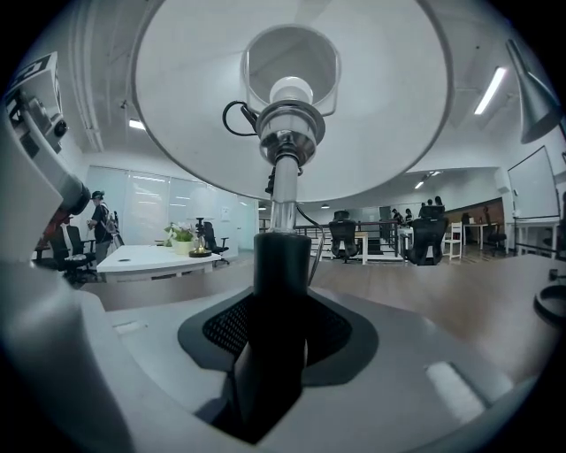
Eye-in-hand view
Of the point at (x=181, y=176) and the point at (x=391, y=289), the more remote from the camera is the point at (x=181, y=176).
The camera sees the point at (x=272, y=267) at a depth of 8cm.
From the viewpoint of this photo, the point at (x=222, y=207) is 420cm away.
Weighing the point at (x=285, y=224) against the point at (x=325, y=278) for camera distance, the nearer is the point at (x=285, y=224).
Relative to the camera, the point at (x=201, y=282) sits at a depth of 34cm.
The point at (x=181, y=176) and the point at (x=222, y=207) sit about 157cm from each other.
